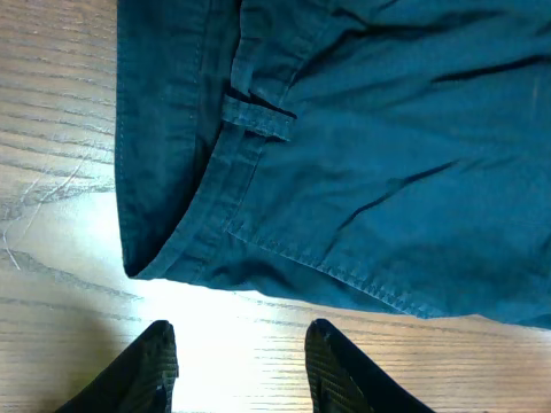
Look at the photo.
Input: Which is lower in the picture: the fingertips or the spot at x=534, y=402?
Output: The spot at x=534, y=402
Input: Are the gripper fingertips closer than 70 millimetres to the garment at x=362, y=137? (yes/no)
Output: No
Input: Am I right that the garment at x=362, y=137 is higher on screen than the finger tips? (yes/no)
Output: Yes
